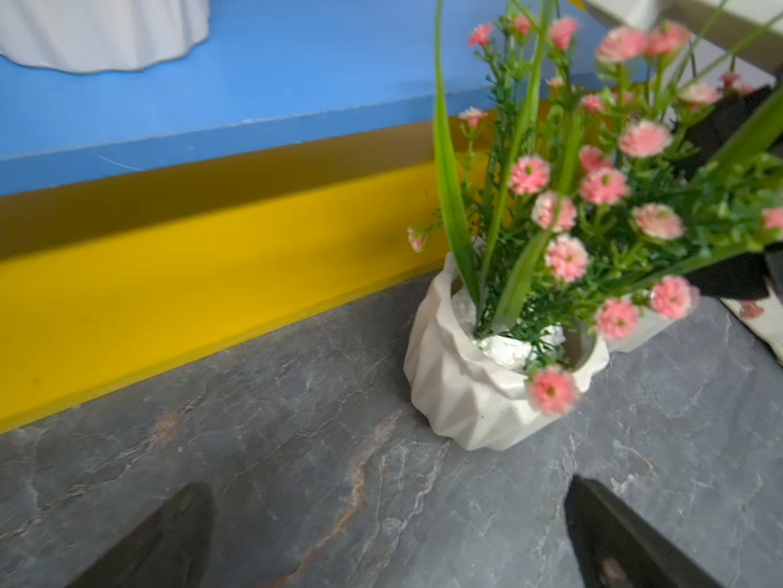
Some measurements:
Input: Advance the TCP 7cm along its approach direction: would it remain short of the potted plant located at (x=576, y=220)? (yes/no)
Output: no
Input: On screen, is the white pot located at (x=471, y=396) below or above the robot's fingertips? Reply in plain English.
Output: The white pot located at (x=471, y=396) appears above the robot's fingertips in the image.
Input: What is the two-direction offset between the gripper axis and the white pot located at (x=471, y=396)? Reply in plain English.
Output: The in-plane displacement from the gripper axis to the white pot located at (x=471, y=396) amounts to 4.1cm to the right and 2.9cm down.
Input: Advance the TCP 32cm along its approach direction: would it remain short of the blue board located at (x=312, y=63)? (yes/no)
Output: no
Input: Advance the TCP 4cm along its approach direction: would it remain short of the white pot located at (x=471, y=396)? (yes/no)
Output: yes
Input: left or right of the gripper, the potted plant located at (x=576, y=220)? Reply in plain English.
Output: Relative to the end effector, the potted plant located at (x=576, y=220) falls on the right.
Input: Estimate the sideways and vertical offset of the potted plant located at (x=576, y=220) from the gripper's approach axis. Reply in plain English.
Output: Aligning the claw with the potted plant located at (x=576, y=220) in the gripper's frame takes 5.7cm to the right and 5.7cm up.
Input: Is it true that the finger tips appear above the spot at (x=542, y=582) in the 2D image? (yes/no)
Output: Yes.
